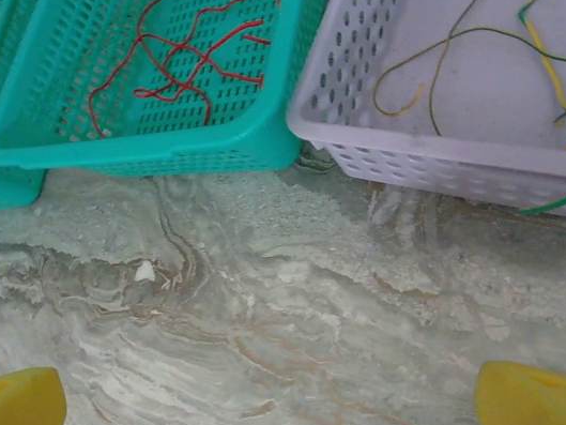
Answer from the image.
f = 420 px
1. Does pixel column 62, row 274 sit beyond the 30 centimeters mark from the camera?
yes
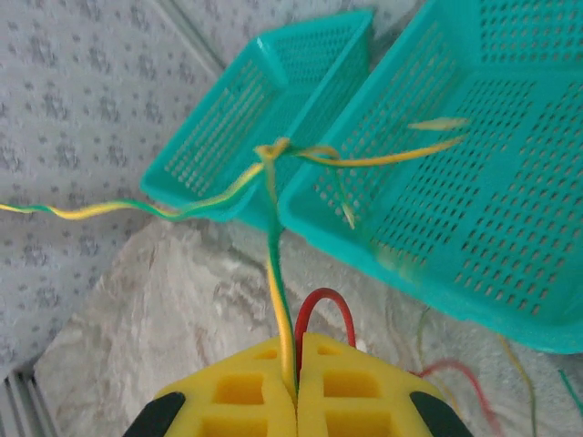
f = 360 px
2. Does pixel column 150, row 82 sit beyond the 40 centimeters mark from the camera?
yes
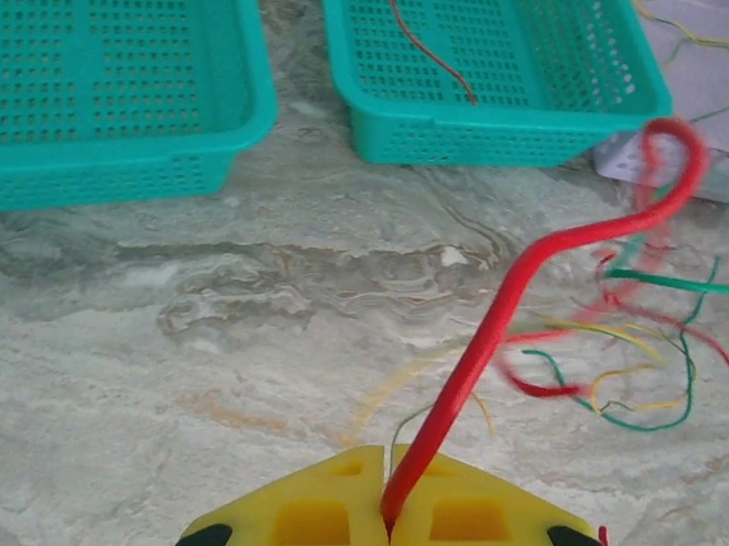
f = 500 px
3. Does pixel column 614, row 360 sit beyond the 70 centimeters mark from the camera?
no
